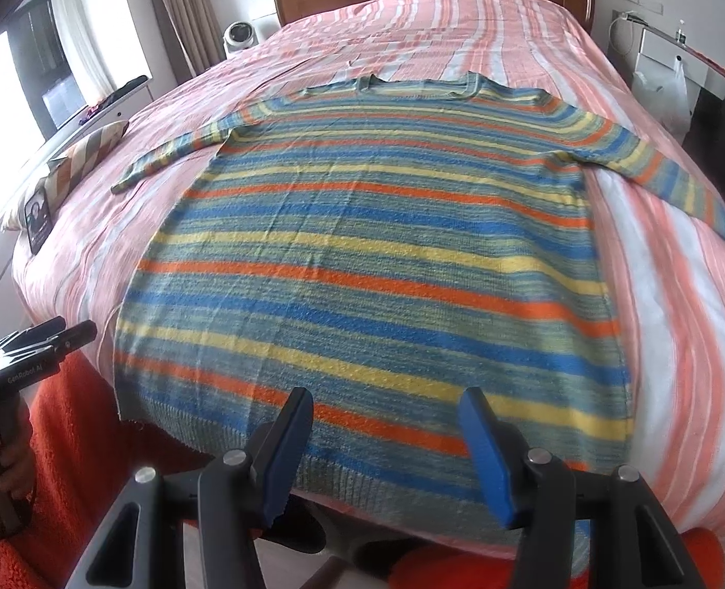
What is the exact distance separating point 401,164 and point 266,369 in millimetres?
185

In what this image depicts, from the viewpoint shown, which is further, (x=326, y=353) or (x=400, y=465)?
(x=326, y=353)

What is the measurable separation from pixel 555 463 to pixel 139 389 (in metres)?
0.264

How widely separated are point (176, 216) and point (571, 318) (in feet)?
1.063

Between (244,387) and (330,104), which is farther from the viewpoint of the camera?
(330,104)

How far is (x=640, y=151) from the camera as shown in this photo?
244 millimetres

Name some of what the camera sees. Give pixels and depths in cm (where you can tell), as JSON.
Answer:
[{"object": "striped sweater", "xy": [380, 266], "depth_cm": 18.6}, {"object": "pink striped bed", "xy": [692, 319]}]

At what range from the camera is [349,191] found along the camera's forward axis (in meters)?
0.230

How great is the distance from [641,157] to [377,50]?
650mm

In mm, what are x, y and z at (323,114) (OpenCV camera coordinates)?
(-52, -222, 350)

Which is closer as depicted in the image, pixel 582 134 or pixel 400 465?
pixel 400 465

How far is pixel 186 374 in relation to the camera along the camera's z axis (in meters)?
0.184

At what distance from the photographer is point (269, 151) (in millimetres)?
304

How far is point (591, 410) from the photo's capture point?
0.118m

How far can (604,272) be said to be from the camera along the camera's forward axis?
160 millimetres

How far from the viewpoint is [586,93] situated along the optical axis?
338 millimetres

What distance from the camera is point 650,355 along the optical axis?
123mm

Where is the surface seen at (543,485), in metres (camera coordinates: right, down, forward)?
(0.042, 0.045, 0.056)
